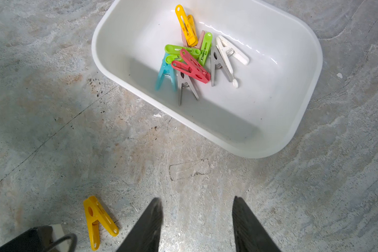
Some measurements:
- remaining stroke from the fingertips to the white rounded-rectangular plastic storage box seen at (247, 111): 5.9 inches
- the white rounded-rectangular plastic storage box seen at (247, 111) left-right relation to gripper: Right
